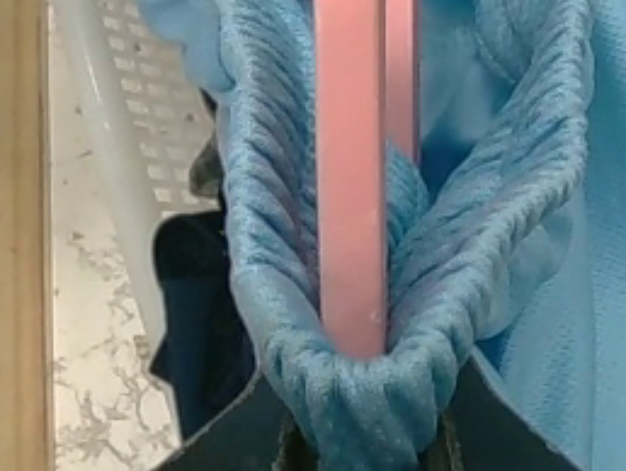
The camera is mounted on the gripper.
1. Of the spot at pixel x=129, y=190 and the spot at pixel x=23, y=1, which lies nearer to the camera?
the spot at pixel x=129, y=190
2. What's the z-distance of the spot at pixel x=95, y=246 from the camera?
51.8 cm
3. Report the depth value at the spot at pixel x=185, y=404.
32.6 cm
